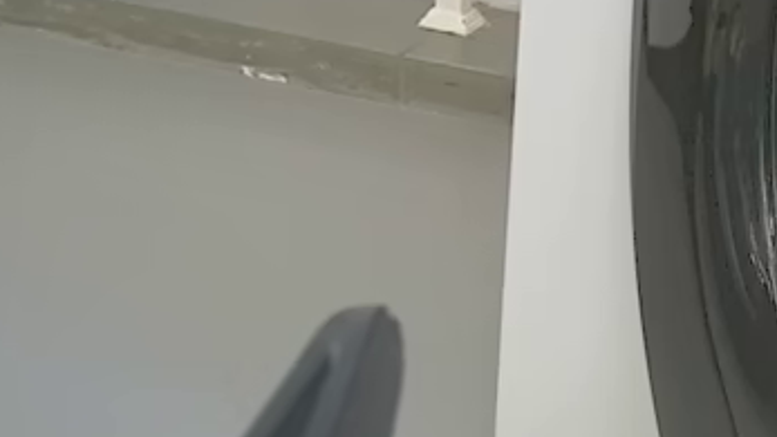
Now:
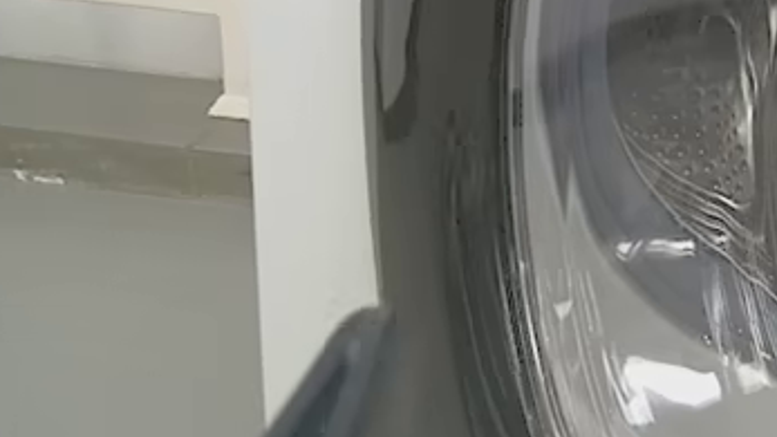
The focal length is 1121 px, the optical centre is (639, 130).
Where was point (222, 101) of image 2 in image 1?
[433, 14]
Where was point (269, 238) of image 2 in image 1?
[526, 132]
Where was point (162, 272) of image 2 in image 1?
[373, 170]
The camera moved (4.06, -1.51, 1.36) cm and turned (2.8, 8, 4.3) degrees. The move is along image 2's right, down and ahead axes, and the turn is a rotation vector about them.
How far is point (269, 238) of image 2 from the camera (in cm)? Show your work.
Match in image 1: (526, 132)
Lens distortion: small
Corrected for the turn = (526, 132) rotated by (-2.8, -8, -4.3) degrees = (367, 202)
Disparity in x = 367 - 269 = 98 px
Pixels from centre = 367 - 639 = -272 px
Depth = (focal length * move right - pixels from centre * move ahead) / disparity = (1121 * 4.06 - (-272) * 1.36) / 98 = (4551.26 - (-369.92)) / 98 = 4921.18 / 98 = 50.2 cm
